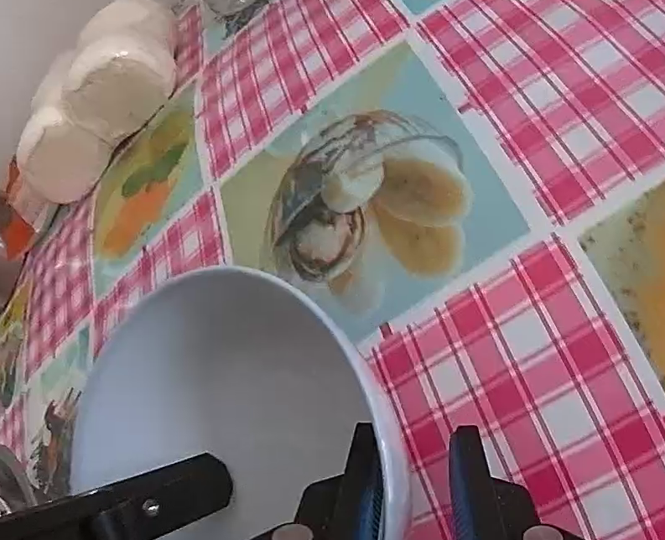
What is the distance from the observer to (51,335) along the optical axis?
0.337 meters

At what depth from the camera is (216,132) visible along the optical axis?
0.271 meters

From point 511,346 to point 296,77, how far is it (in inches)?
6.84

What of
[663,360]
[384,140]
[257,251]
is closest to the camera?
[663,360]

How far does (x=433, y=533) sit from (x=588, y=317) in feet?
0.244

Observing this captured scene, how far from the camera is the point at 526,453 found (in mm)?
122

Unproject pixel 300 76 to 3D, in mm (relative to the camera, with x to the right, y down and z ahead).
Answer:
(-18, -95, 242)

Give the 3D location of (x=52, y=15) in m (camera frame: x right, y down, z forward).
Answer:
(-0.303, -0.266, 0.436)

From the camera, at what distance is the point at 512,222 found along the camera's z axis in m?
0.148

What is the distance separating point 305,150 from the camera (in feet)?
0.721

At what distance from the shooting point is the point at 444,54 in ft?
0.628

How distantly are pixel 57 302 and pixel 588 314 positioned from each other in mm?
353

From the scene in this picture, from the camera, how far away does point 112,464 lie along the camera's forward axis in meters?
0.162

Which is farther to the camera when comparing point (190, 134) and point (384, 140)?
point (190, 134)

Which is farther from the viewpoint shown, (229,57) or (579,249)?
(229,57)

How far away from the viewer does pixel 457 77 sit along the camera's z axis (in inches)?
7.18

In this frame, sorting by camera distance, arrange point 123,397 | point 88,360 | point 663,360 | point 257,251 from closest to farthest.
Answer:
point 663,360, point 123,397, point 257,251, point 88,360

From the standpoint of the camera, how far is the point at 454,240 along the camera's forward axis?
158mm

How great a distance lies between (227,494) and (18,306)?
14.72 inches

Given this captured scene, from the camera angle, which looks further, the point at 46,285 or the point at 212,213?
the point at 46,285

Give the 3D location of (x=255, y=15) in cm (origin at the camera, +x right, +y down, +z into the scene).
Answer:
(-5.7, -17.2, 31.7)

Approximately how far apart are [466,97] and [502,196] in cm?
4.7

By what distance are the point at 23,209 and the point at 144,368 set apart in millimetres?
322
